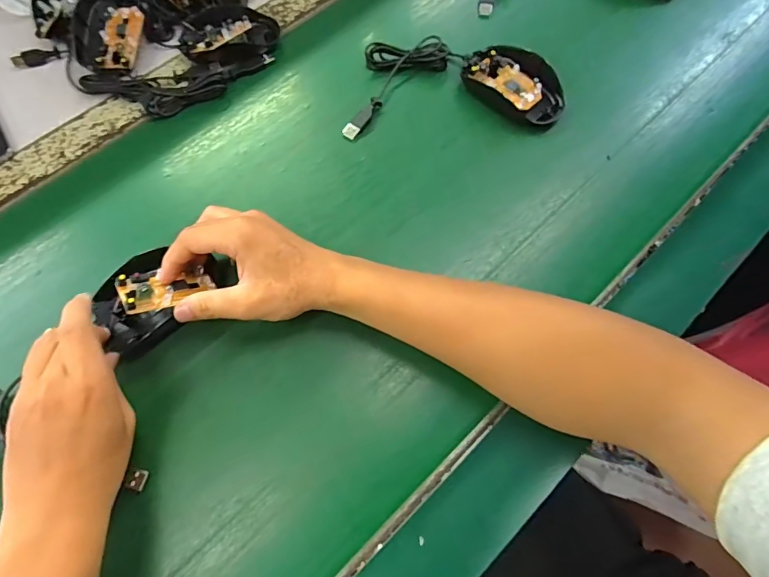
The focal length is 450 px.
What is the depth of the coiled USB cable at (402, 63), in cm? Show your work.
Edges: (342, 137), (456, 53)
Physical size ~ 14.0 cm
Size in the image = sqrt((456 - 342)**2 + (137 - 53)**2) = 142 px
Depth = focal length * physical size / size in the image = 450 * 14.0 / 142 = 44.4 cm
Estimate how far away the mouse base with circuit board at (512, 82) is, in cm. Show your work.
Edges: (469, 55), (562, 112)
Physical size ~ 10.5 cm
Size in the image = sqrt((562 - 469)**2 + (112 - 55)**2) = 109 px
Depth = focal length * physical size / size in the image = 450 * 10.5 / 109 = 43.3 cm
